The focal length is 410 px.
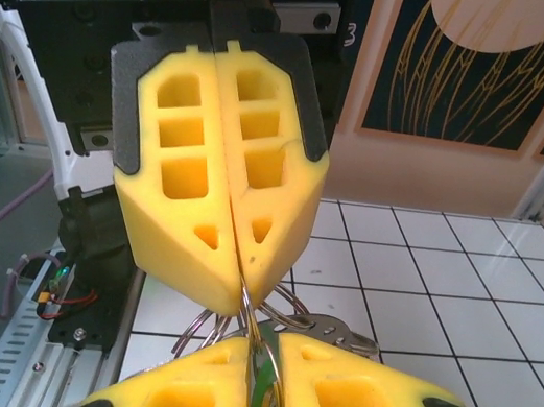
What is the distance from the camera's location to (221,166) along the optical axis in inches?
3.70

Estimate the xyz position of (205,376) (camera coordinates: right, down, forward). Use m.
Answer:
(-0.012, 0.030, 0.071)

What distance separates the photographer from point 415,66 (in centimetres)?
69.0

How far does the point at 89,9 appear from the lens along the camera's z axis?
111 millimetres

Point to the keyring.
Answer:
(195, 327)

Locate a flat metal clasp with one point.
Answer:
(332,328)

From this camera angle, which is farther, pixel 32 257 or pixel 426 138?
pixel 426 138

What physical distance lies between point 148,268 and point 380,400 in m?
0.07

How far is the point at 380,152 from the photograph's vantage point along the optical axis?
30.70 inches

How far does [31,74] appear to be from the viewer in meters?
0.40

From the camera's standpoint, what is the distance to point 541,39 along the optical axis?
0.67 m

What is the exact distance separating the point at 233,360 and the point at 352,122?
0.71 meters

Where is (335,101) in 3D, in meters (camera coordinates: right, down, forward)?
(0.024, -0.039, 0.158)

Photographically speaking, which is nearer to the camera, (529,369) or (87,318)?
(87,318)

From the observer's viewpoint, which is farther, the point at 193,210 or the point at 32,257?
the point at 32,257

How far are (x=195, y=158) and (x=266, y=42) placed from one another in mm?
40

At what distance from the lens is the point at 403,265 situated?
2.108ft

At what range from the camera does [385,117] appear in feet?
2.44

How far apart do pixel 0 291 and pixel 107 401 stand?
1.702 feet

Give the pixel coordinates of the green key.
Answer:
[261,404]
